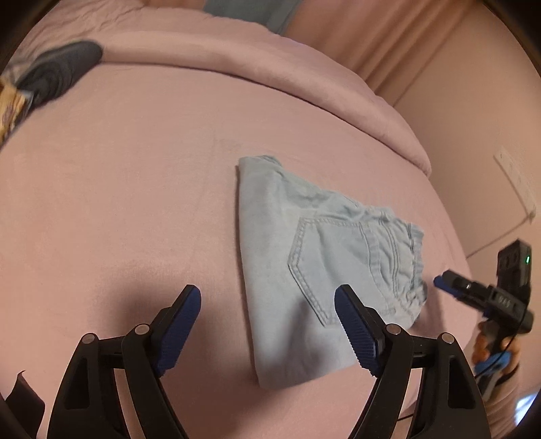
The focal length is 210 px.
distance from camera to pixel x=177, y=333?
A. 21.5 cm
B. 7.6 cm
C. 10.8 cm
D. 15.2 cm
B
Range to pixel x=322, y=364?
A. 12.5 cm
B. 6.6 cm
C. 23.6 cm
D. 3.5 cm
A
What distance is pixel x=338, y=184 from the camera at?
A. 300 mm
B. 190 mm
A
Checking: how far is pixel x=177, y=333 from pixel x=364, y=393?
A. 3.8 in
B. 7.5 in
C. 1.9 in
B
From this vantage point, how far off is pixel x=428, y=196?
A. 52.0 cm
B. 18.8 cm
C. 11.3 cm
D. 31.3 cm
A
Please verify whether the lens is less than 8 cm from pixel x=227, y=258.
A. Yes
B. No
B
